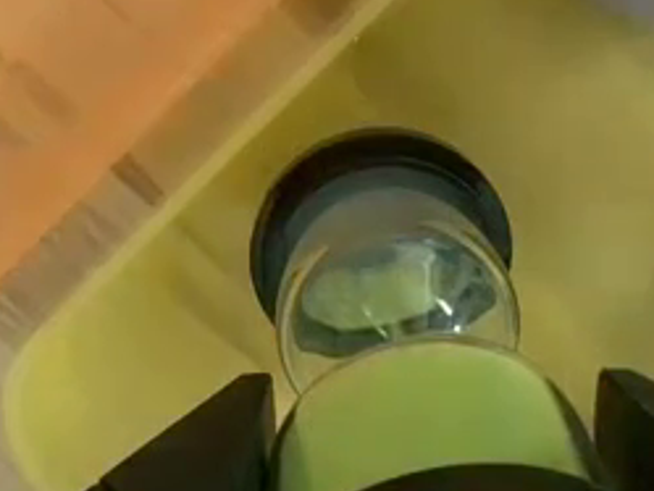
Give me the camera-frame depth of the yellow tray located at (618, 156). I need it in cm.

17.5 cm

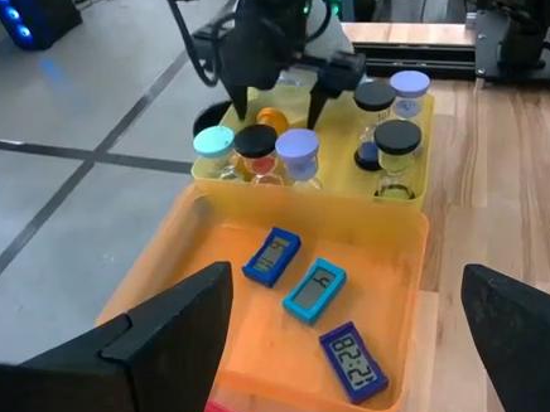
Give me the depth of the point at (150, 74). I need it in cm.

263.1 cm

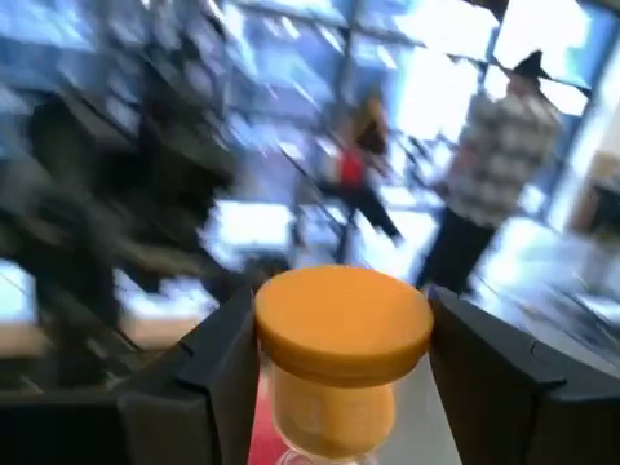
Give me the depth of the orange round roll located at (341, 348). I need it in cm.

8.9 cm

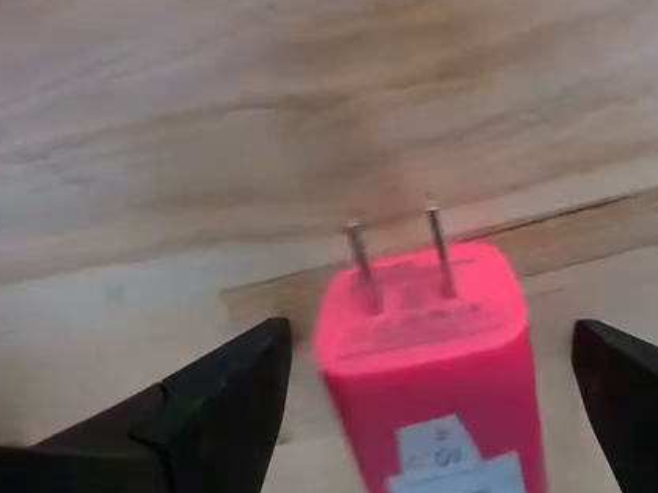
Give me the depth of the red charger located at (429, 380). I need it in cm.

7.2 cm

